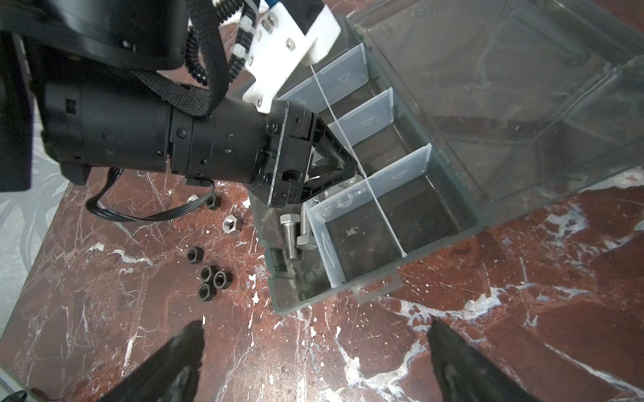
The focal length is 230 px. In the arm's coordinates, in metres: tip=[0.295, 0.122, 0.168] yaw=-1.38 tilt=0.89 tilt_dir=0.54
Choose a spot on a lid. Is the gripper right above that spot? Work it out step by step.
Lid: pixel (517, 80)
Going straight down, the gripper lands at: (370, 307)
Gap right in the picture ≈ 0.175 m
Gap up in the picture ≈ 0.214 m
Picture right, in the arm's axes = (cos(yaw), sin(yaw)) = (cos(-1.38), sin(-1.38)) = (0.190, -0.982)
Picture up, in the arm's axes = (-sin(yaw), cos(yaw)) = (0.982, 0.190)
Move = gap right × picture right + gap up × picture up = 0.175 × (0.190, -0.982) + 0.214 × (0.982, 0.190) = (0.243, -0.131) m
New position = tip + move = (0.295, 0.122) + (0.243, -0.131) = (0.538, -0.009) m
Length of the move = √(0.243² + (-0.131)²) = 0.276 m
Lined up (within 0.02 m)? 0.276 ≥ 0.02, so no
